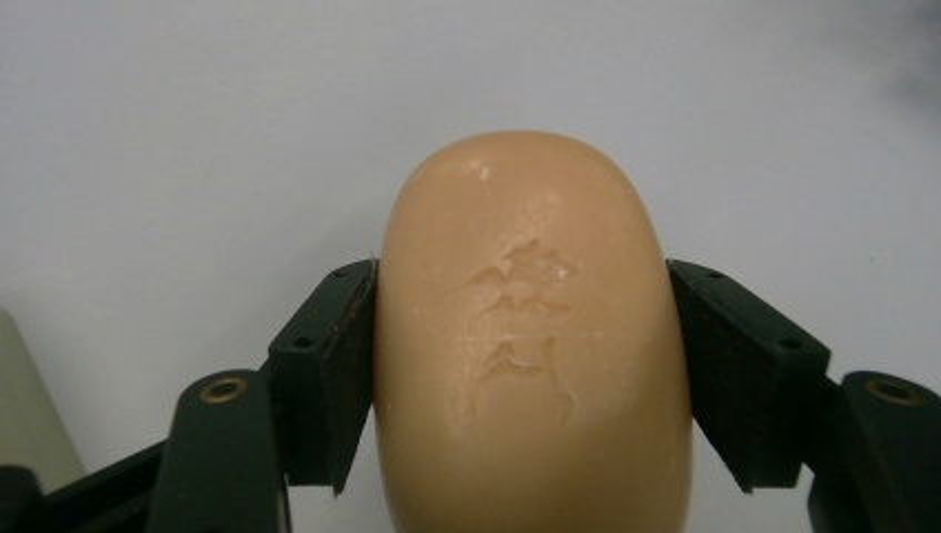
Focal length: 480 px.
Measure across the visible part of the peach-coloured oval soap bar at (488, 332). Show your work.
Actual span ≈ 5.2 cm
Edge pixels: (376, 332), (680, 332)
Apparent span = 680 − 376 = 304 px
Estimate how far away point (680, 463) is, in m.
0.08
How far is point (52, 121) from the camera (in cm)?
21.1
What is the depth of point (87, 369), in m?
0.16
